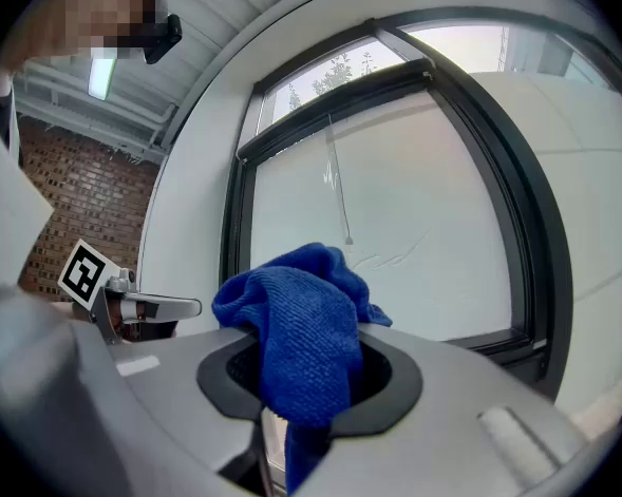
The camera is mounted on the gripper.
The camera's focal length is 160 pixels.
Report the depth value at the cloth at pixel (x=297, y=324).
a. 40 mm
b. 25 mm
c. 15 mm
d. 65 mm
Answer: d
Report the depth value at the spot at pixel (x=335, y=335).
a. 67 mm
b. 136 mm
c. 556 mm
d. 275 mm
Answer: a
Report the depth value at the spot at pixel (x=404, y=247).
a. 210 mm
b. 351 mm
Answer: b
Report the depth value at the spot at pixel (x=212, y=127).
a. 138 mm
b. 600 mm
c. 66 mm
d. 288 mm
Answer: b
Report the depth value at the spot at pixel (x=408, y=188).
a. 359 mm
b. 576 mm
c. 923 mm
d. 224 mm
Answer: a
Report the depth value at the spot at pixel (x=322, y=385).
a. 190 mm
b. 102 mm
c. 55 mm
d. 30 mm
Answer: c
